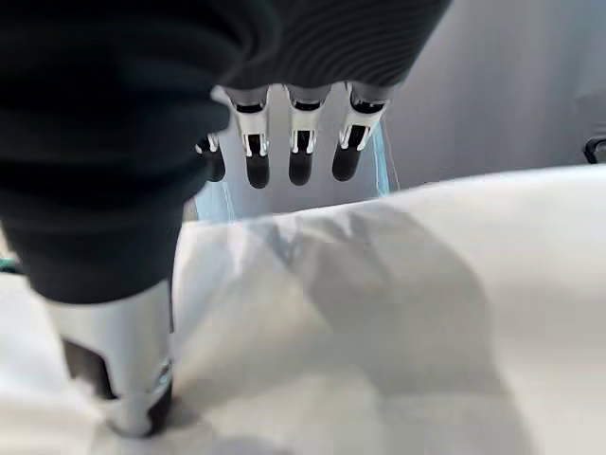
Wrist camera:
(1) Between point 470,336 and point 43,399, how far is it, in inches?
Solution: 7.8 in.
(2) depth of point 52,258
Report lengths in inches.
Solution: 2.2 in.
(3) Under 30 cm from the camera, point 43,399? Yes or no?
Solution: Yes.
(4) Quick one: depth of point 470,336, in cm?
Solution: 14.0 cm.
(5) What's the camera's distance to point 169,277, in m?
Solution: 0.080 m.
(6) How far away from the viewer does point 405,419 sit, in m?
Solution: 0.116 m.
